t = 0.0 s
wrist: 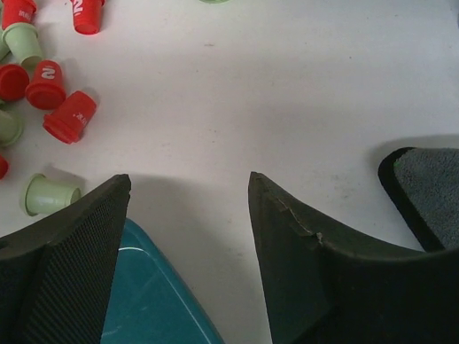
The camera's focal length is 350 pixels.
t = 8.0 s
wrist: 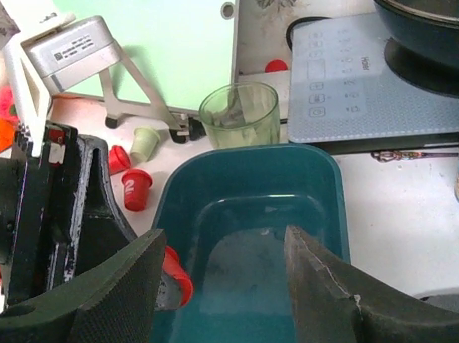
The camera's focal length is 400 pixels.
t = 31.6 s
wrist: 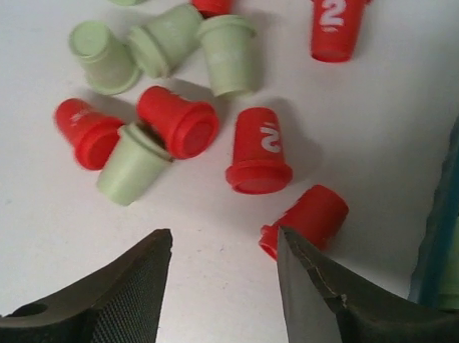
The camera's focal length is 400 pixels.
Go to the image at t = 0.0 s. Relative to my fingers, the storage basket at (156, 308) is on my left.
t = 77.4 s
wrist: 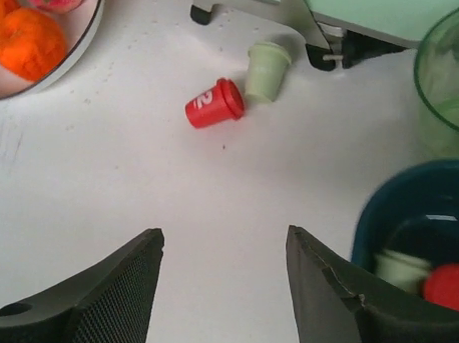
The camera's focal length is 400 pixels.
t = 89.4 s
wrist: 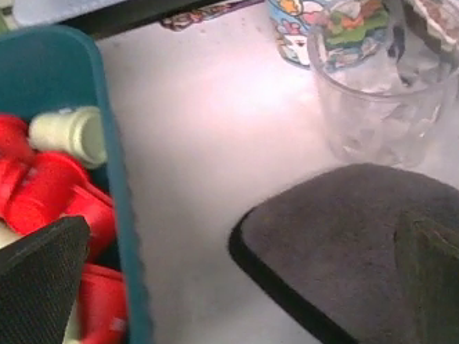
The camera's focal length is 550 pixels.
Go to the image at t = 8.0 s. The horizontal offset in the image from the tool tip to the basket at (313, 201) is 10cm to the right.
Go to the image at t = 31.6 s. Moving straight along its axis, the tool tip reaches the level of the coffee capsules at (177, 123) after 8cm.
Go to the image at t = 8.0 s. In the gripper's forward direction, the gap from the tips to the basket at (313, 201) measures 17cm.
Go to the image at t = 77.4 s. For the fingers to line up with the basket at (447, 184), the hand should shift 13cm to the right.
